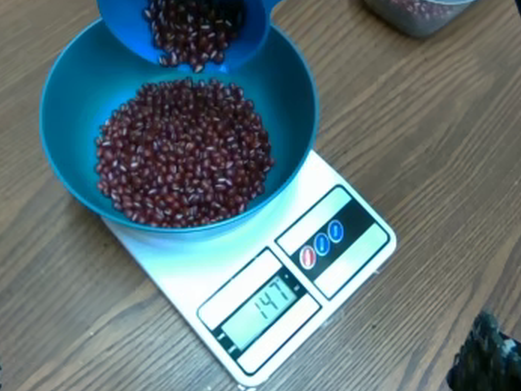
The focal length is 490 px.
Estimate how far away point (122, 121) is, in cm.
35.0
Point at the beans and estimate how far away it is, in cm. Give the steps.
Position in the image: (184, 154)
Opposite edges: (97, 152), (270, 152)
Size in pixels = 270 − 97 = 173 px
Real size ≈ 12.0 cm
Distance from the camera = focal length × real size / size in pixels = 490 × 12.0 / 173 = 34.0 cm
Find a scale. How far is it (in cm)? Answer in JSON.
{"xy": [360, 227], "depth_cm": 35.2}
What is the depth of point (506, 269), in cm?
36.0
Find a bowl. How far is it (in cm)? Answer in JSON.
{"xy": [74, 131], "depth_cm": 32.3}
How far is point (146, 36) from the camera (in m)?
0.26
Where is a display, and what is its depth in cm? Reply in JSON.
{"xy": [270, 304], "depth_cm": 32.8}
